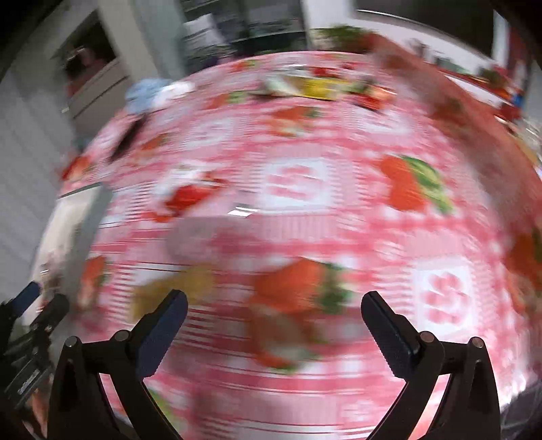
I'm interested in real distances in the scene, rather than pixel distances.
how far apart pixel 221,78 and pixel 123,306
Use a full sentence. Answer: A straight line from pixel 221,78 to pixel 123,306 would be 549 mm long.
Which lies at the greater depth: pixel 221,78 or pixel 309,256? Use a full sentence. Answer: Between pixel 221,78 and pixel 309,256, the greater distance from the camera belongs to pixel 221,78.
Let me check the distance from pixel 398,77 to pixel 252,114. Use a full sentence. Answer: Pixel 398,77 and pixel 252,114 sit about 340 mm from each other.
Can you estimate how far pixel 204,201 is from pixel 320,164? Use a full sentence. Answer: Measured in 3D, the distance from pixel 320,164 to pixel 204,201 is 123 mm.
Tell me the distance between the camera and pixel 398,77. Use a full sentence. Answer: The camera is separated from pixel 398,77 by 297 mm.
Camera distance of pixel 320,164? Use a full sentence. Answer: The camera's distance to pixel 320,164 comes out to 205 mm.
